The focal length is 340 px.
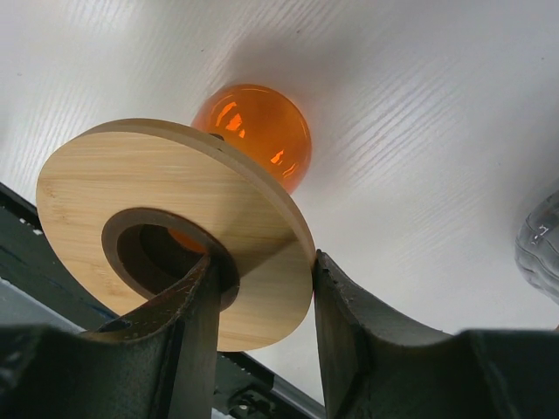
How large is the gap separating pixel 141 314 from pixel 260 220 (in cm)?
4.9

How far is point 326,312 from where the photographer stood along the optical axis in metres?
0.104

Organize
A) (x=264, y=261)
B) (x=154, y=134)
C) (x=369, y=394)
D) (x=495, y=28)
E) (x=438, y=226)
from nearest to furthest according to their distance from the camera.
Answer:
(x=369, y=394) < (x=154, y=134) < (x=264, y=261) < (x=495, y=28) < (x=438, y=226)

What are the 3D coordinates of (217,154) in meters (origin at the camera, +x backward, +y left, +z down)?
(-0.109, 0.020, -0.018)

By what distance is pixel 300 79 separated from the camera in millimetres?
228

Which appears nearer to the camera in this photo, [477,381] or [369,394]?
[477,381]

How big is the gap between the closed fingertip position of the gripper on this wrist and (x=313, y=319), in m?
0.229

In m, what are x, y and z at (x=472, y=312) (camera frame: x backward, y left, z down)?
(-0.309, -0.176, 0.091)

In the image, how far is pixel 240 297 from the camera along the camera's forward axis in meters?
0.143

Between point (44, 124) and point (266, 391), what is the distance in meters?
0.391

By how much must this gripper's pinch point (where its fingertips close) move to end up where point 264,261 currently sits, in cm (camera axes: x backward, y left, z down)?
(2.2, 0.2, -0.2)

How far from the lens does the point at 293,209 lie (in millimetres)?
122

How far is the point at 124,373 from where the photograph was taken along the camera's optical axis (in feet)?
0.159

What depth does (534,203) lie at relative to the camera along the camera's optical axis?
243 mm

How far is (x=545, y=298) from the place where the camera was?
0.285 metres

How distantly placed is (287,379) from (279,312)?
331 millimetres

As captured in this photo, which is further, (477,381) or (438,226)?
(438,226)

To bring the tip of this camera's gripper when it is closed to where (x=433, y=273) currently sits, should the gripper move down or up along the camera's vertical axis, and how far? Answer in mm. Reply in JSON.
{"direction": "down", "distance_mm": 33}

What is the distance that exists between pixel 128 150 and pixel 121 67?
17.4 cm

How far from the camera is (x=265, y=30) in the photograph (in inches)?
8.48

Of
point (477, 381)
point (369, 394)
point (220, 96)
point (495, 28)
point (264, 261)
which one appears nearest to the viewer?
point (477, 381)

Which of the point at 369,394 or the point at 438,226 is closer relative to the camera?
the point at 369,394

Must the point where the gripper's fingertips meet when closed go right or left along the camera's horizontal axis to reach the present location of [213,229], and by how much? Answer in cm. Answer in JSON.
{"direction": "left", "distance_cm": 2.0}

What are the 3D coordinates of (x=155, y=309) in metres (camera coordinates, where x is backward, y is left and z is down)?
(-0.084, 0.031, 0.024)

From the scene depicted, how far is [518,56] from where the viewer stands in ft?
0.645

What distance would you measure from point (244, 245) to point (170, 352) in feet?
0.217
